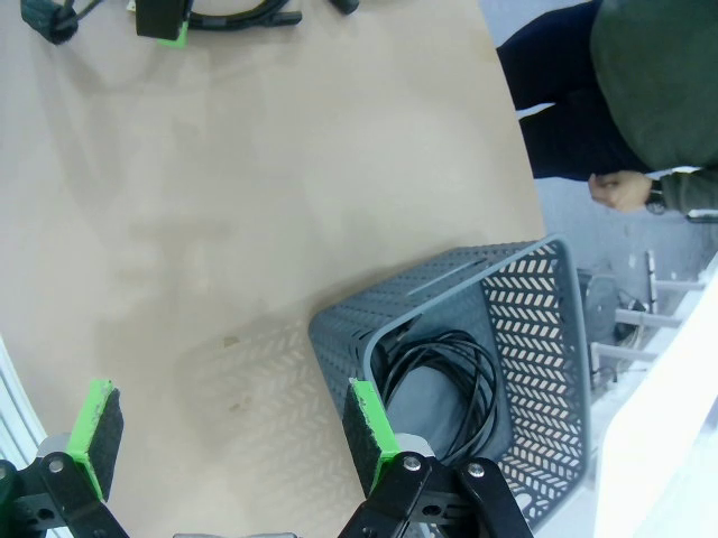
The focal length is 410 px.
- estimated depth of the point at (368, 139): 34.0 cm
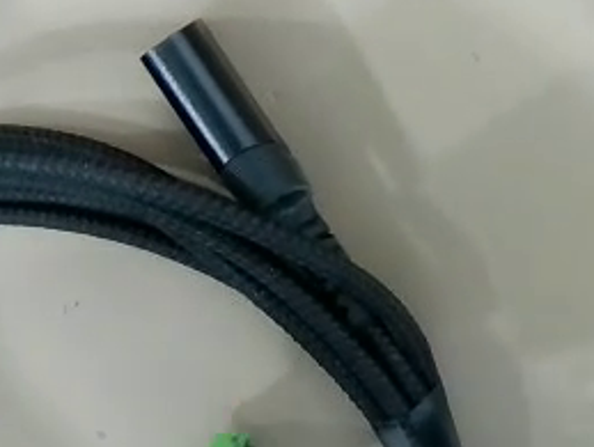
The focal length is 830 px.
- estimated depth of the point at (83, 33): 13.8 cm
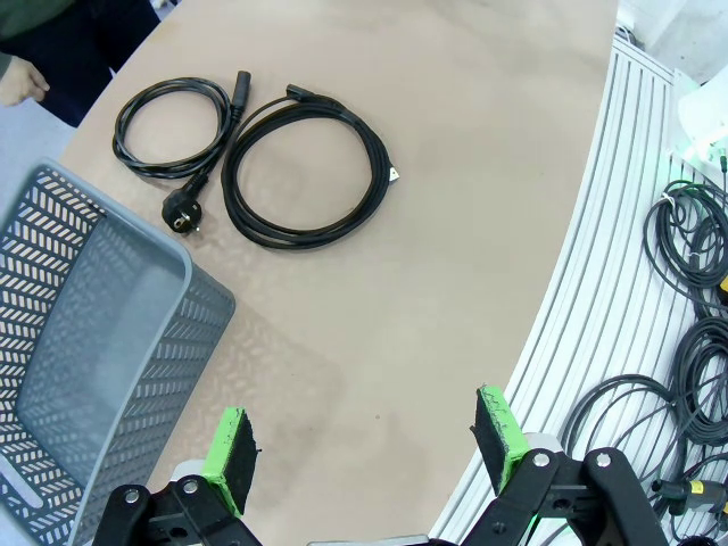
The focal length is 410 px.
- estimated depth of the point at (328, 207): 39.3 cm
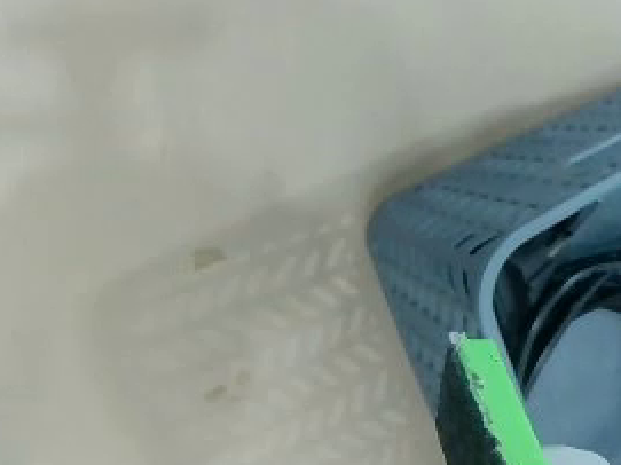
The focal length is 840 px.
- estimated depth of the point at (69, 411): 36.3 cm
